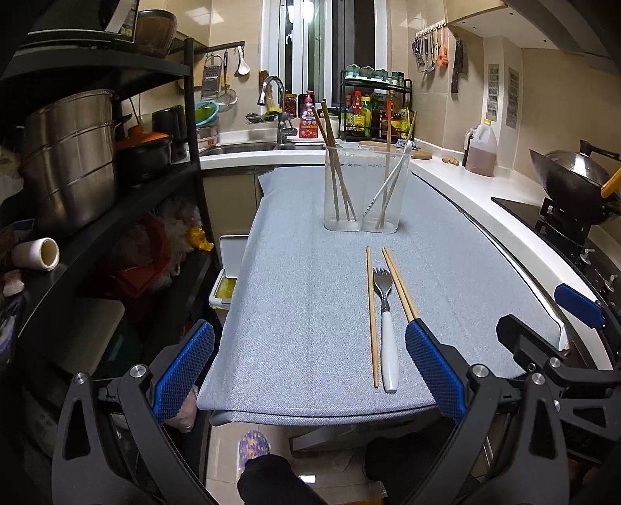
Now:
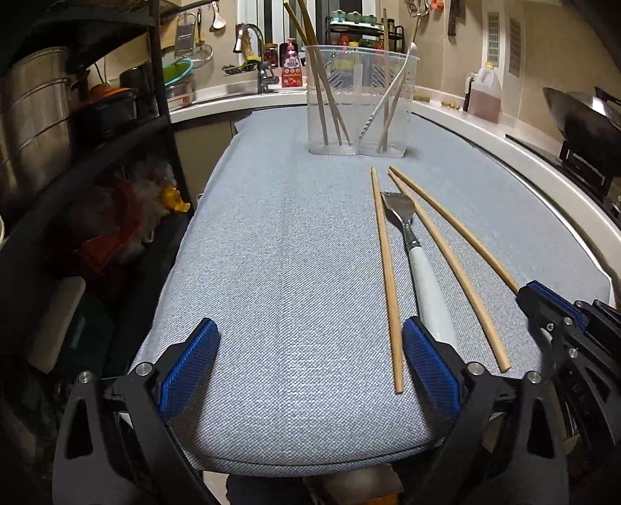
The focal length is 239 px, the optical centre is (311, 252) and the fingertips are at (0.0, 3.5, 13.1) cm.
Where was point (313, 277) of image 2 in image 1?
[326, 327]
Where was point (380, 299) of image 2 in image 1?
[363, 339]
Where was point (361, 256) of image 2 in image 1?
[354, 315]
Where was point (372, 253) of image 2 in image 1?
[361, 313]
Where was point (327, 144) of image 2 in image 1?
[338, 220]
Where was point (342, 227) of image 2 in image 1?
[344, 296]
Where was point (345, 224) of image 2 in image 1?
[346, 294]
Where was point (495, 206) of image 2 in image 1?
[460, 275]
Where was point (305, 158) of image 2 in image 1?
[321, 233]
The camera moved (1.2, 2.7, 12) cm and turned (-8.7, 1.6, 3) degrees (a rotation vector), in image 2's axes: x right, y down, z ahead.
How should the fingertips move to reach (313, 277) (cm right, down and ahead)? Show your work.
Match in image 1: (326, 327)
Lens distortion: too large to triangulate
Estimated depth ≈ 14.4 cm
Right of the camera = (x − centre x) × depth ÷ focal length = (313 − 311) × 14.4 ÷ 239 = 0.1 cm
Down from the camera = (y − centre y) × depth ÷ focal length = (277 − 252) × 14.4 ÷ 239 = 1.5 cm
From the fingertips = (right, down, depth) − fingertips = (0.1, 1.5, 14.4) − (0.0, 3.5, 13.1) = (0.1, -2.0, 1.3) cm
Between the fingers? no
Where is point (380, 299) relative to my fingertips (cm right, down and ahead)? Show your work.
Match in image 1: (363, 339)
Lens distortion: too large to triangulate
Estimated depth ≈ 13.2 cm
Right of the camera ≈ 4.0 cm
Down from the camera ≈ 2.7 cm
From the fingertips = (right, down, depth) − fingertips = (4.0, 2.7, 13.2) − (0.0, 3.5, 13.1) = (4.0, -0.8, 0.1) cm
Between the fingers? maybe
